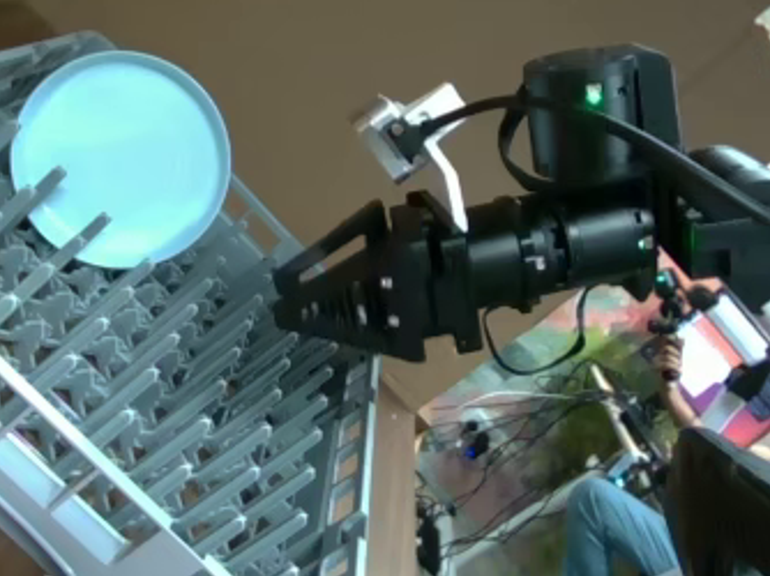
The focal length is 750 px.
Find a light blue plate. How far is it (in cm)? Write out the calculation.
Position in the image: (121, 118)
Edges: (12, 160), (229, 160)
Size in the image = 229 - 12 = 217 px
True size ≈ 18.4 cm
Depth = focal length * true size / size in the image = 750 * 18.4 / 217 = 63.6 cm
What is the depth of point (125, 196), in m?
0.663
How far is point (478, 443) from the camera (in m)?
2.709
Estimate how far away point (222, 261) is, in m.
0.803
